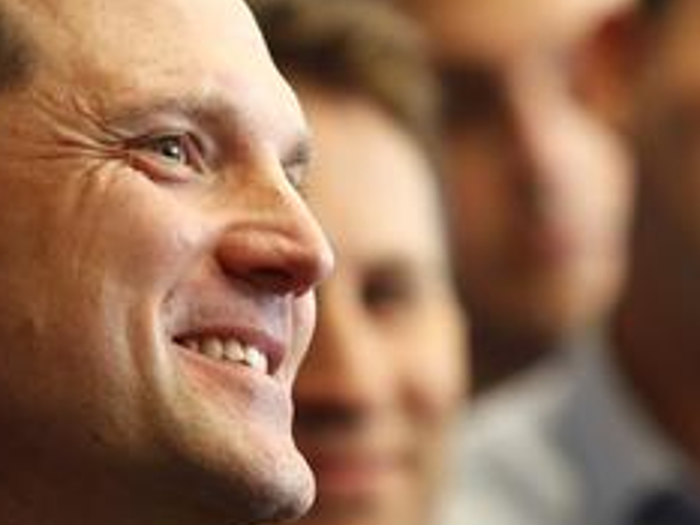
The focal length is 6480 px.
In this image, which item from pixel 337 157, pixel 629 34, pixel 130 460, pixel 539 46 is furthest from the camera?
pixel 539 46

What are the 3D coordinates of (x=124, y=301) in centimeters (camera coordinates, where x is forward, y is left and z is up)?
(279, 10, -2)

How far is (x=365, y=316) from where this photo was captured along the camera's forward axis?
4.59 meters

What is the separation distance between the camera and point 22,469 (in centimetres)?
279

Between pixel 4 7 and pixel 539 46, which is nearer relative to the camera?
pixel 4 7

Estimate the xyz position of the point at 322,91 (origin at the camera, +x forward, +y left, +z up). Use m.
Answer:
(4.43, 0.02, 0.12)

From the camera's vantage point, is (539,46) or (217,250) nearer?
(217,250)

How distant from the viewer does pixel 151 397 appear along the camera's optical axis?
2761 mm

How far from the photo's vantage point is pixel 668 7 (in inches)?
219

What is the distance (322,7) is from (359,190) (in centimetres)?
13

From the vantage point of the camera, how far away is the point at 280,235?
2.85 m

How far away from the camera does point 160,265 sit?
9.18 ft

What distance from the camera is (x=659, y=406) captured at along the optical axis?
558 cm

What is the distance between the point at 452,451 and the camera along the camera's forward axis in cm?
490

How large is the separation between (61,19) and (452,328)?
196cm

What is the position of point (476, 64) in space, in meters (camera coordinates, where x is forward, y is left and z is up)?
(6.77, -0.13, 0.21)

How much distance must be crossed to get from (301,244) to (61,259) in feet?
0.39

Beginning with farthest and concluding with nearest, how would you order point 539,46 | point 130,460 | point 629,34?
point 539,46, point 629,34, point 130,460

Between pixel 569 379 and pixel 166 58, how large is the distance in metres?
2.90

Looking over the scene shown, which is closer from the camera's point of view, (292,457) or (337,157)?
(292,457)

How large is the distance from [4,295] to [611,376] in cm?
284

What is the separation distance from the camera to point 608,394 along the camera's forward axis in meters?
5.56

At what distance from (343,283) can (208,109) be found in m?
1.67
